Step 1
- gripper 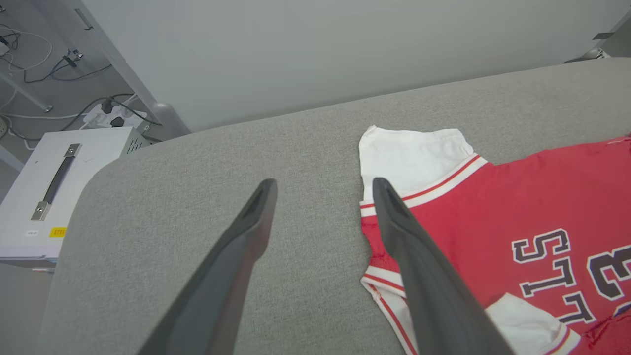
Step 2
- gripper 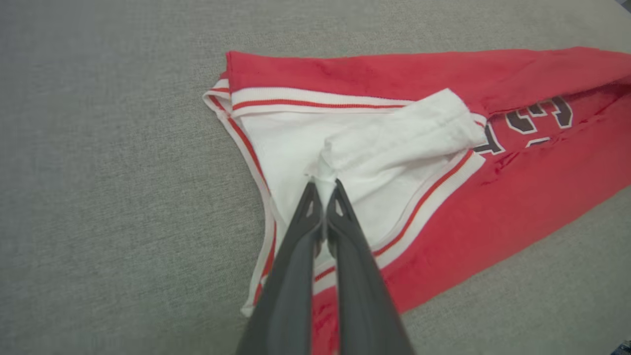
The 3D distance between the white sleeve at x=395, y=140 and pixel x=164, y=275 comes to 15cm.
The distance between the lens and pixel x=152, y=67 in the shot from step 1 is 46cm.
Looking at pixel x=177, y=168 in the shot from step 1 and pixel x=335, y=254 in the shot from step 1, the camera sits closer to pixel x=335, y=254 in the shot from step 1.
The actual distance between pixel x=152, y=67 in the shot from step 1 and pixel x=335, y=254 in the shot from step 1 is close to 50cm.
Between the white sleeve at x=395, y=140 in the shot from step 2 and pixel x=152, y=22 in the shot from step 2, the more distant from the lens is pixel x=152, y=22 in the shot from step 2.
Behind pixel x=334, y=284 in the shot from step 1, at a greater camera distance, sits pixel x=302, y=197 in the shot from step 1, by 5cm.
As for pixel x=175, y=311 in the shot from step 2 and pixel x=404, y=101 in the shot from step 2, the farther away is pixel x=404, y=101 in the shot from step 2.
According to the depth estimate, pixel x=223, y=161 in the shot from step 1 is 31cm from the camera.
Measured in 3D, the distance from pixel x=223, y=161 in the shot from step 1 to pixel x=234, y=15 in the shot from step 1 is 27cm.
